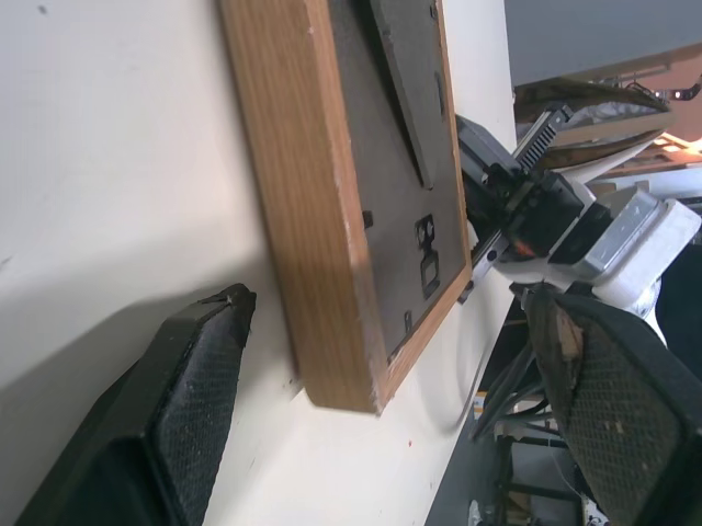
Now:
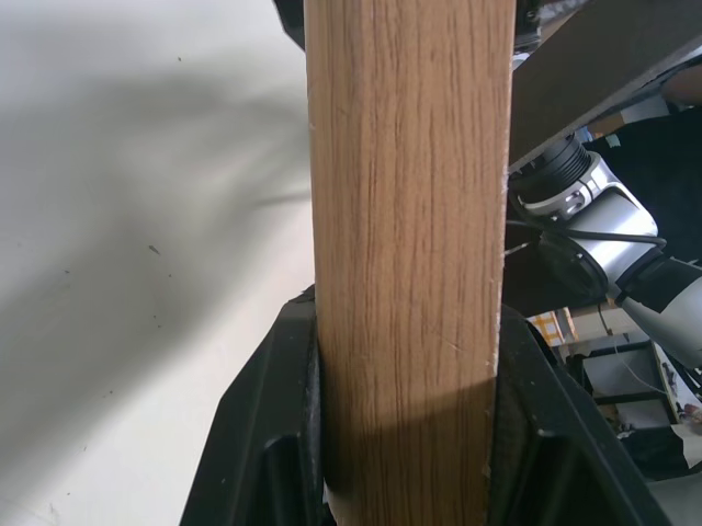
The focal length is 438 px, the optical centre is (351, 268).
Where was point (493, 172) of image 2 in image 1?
moved
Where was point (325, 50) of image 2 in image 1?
moved
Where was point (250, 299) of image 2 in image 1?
hidden
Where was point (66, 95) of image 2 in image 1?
out of view
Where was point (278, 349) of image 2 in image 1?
on the gripper
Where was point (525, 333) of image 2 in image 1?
on the gripper
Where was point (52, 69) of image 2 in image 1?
out of view
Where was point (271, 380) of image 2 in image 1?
on the gripper
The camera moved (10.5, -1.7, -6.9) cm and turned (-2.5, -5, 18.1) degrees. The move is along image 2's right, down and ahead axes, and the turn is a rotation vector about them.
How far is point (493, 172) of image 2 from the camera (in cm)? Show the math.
In image 1: it moved, so can't triangulate
Estimated depth: about 6.9 cm
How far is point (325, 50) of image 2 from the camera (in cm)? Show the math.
In image 1: it moved, so can't triangulate
Estimated depth: about 6.9 cm
